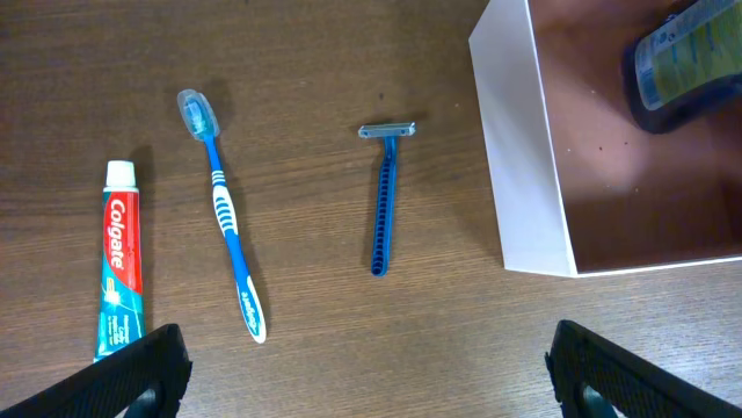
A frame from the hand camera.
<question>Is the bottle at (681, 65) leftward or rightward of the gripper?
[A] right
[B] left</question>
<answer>[A] right</answer>
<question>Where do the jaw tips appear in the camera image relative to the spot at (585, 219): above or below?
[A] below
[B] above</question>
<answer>[A] below</answer>
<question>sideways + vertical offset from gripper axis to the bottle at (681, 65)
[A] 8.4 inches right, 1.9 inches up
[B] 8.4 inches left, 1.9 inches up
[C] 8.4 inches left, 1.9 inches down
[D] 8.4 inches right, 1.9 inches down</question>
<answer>[A] 8.4 inches right, 1.9 inches up</answer>
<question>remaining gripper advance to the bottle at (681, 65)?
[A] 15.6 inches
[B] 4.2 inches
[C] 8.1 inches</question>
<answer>[C] 8.1 inches</answer>
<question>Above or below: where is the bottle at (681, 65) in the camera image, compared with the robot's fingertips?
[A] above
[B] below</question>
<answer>[A] above</answer>
